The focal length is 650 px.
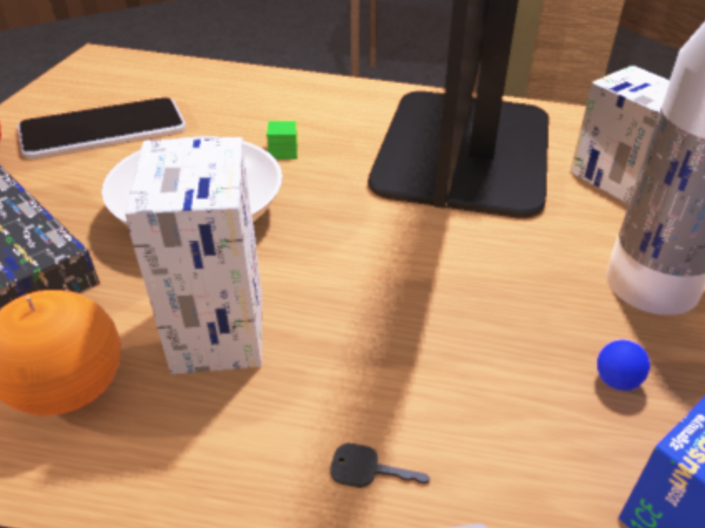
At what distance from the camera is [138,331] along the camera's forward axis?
48.5 cm

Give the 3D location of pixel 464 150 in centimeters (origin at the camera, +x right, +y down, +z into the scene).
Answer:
(11.5, -11.6, 66.4)

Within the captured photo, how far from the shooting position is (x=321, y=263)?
54.3cm

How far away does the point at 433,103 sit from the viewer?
74.2 centimetres

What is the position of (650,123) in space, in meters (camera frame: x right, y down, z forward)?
(0.261, -0.123, 0.557)

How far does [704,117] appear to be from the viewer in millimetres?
397

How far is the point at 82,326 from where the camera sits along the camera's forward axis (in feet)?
1.312

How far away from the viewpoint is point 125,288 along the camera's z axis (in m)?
0.520

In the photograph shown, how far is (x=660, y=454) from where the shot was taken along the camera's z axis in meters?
0.317

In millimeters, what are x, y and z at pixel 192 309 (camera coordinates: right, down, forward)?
(-99, 29, 416)

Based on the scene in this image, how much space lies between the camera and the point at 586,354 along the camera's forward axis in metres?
0.462

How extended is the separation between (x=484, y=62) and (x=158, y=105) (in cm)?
36.0

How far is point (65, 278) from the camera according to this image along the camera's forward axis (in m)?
0.500
